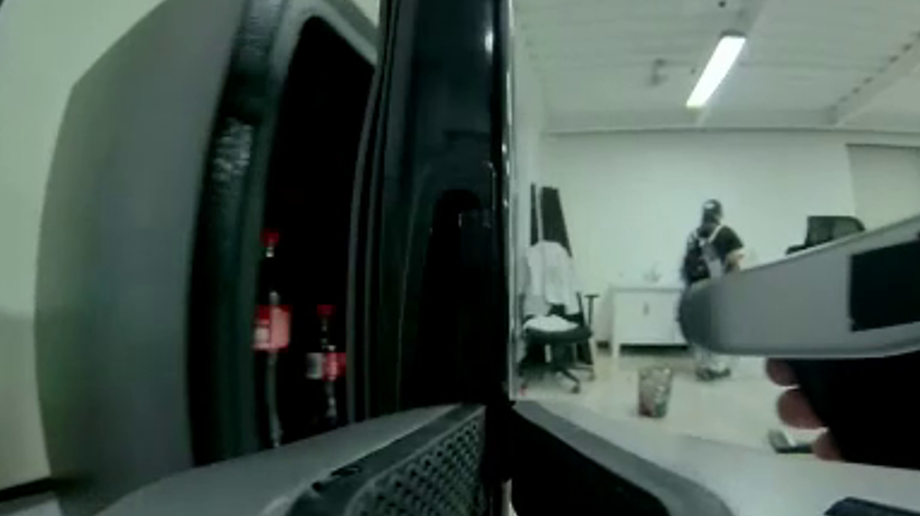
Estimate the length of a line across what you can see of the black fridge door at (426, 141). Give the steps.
True span: about 4.7 cm
Edge pixels: (366, 142), (511, 140)
Span in pixels = sqrt((511 - 366)^2 + (142 - 140)^2) = 145 px
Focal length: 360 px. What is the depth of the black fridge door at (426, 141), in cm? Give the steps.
Depth = focal length * true span / span in pixels = 360 * 4.7 / 145 = 11.7 cm
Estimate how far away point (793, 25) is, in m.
2.347
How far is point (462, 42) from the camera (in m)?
0.115
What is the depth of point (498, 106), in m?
0.113
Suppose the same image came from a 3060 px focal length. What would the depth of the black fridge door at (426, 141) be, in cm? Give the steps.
Depth = focal length * true span / span in pixels = 3060 * 4.7 / 145 = 99.2 cm
